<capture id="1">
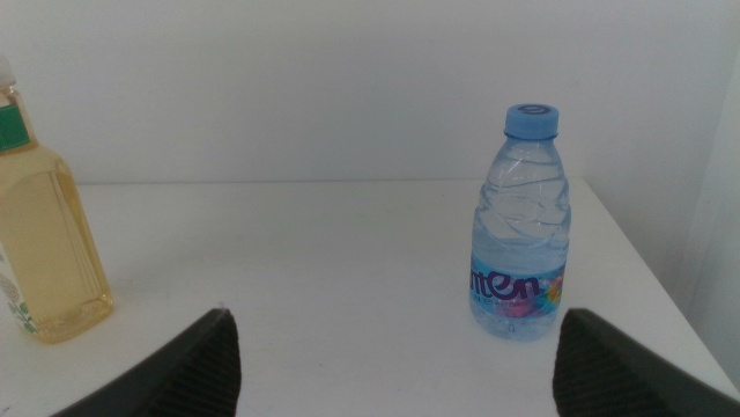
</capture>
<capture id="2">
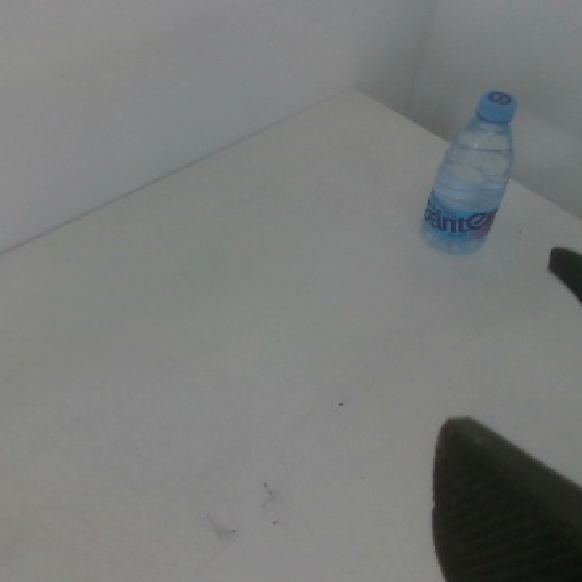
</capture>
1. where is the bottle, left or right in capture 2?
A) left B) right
B) right
